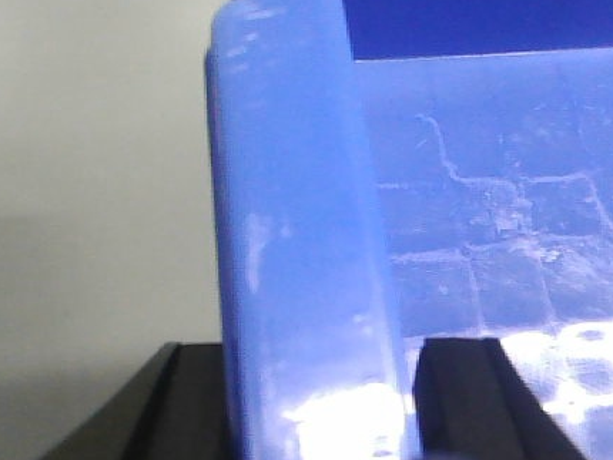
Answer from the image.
> Please report the distance between the lens and point x=368, y=215.
About 3.5 inches
> Compute the depth of point x=302, y=37 in camera coordinates.
About 3.8 inches
> Of the two, point x=558, y=59 and point x=280, y=447, which one is farther back?
Point x=558, y=59
> What distance separates point x=582, y=408 from the camera?
About 10.7 inches
> What's the distance between point x=379, y=396 and point x=558, y=59?
About 10.8 inches
> Could you check if point x=578, y=376 is closer to the camera than 6 inches? Yes or no?
No
> Estimate how far from the lens point x=379, y=396 is.
About 3.2 inches
